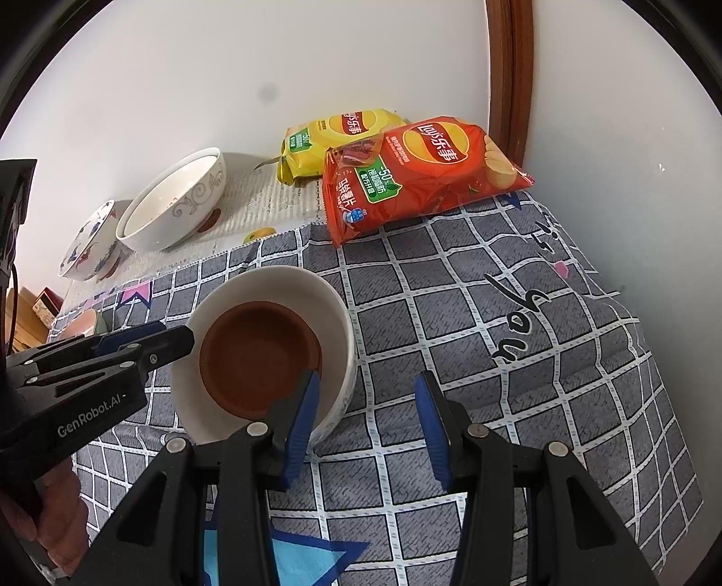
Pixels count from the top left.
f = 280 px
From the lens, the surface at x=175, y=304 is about 25.1 cm away.
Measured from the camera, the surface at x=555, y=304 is 16.6 cm away.
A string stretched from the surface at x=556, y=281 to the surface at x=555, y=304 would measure 2.4 cm.
